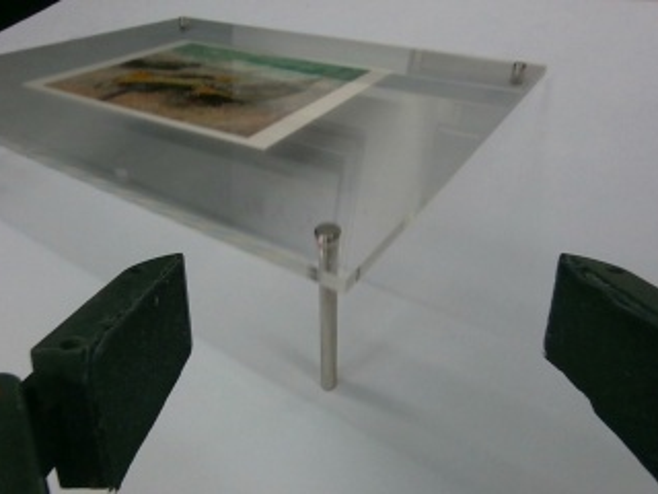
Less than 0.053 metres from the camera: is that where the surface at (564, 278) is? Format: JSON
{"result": false}
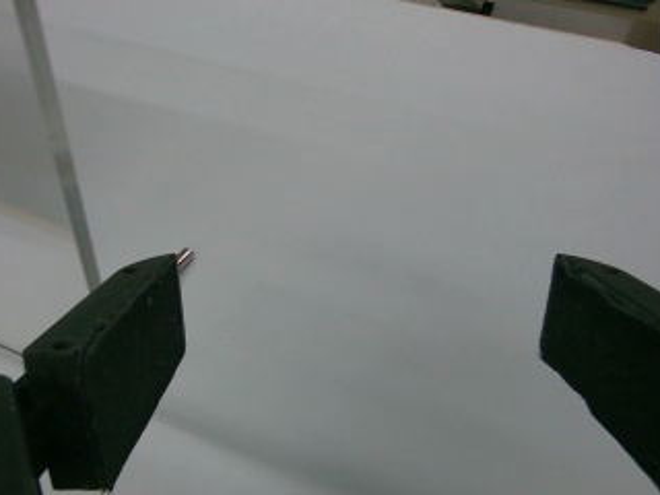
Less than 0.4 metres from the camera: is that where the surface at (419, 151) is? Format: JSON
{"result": true}
